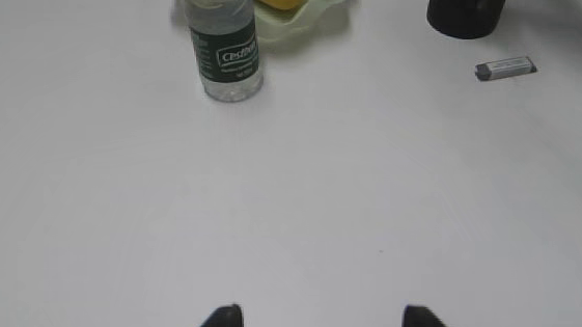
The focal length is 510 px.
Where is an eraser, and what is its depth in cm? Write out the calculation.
Location: (504, 70)
Edge pixels: (475, 73), (533, 64)
Apparent size = sqrt((533 - 475)**2 + (73 - 64)**2) = 59 px
Actual size ~ 6.0 cm
Distance from the camera = focal length * actual size / apparent size = 510 * 6.0 / 59 = 51.9 cm
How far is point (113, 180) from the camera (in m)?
0.435
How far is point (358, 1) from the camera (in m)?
0.591
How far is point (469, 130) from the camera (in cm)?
47.1
